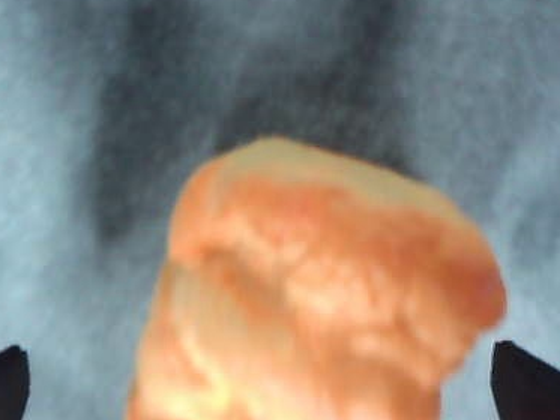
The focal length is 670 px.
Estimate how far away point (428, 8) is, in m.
0.125
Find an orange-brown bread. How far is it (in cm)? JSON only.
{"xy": [308, 342], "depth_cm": 10.5}
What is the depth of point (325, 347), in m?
0.105
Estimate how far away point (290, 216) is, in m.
0.106
